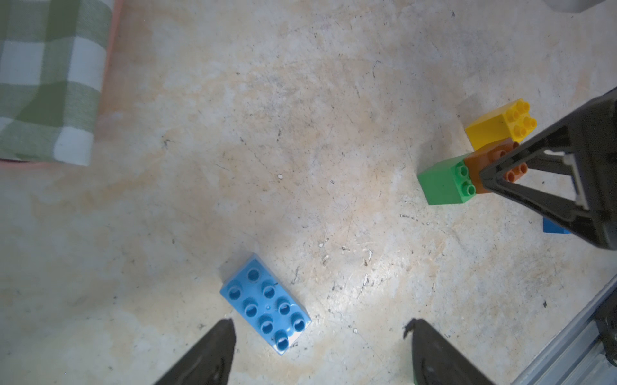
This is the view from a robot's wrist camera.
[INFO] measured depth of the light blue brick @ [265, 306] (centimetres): 15.3
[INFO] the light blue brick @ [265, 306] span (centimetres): 6.2
